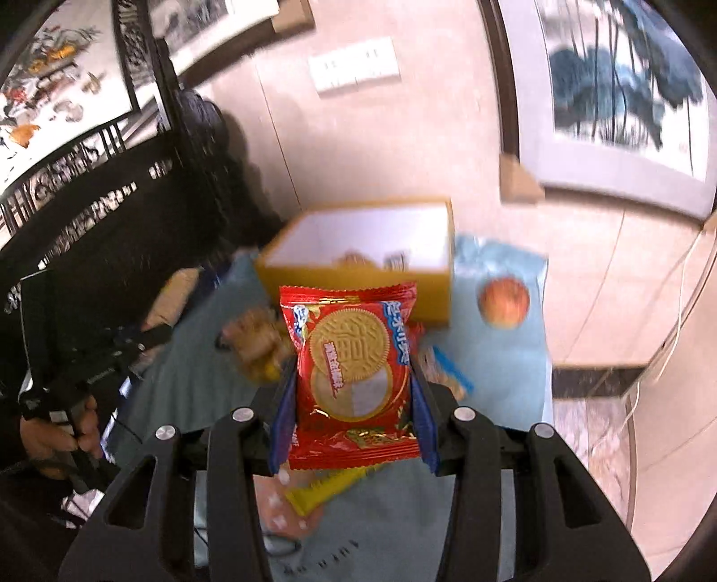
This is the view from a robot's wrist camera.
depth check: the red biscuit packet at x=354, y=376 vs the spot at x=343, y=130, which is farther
The spot at x=343, y=130
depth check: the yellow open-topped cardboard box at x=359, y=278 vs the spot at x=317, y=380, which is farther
The yellow open-topped cardboard box at x=359, y=278
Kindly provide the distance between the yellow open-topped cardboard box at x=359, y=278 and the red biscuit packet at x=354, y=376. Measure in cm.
About 30.0 cm
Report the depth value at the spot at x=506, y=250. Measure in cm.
About 48.6 cm
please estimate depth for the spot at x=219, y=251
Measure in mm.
About 642 mm
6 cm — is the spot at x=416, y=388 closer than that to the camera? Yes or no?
No
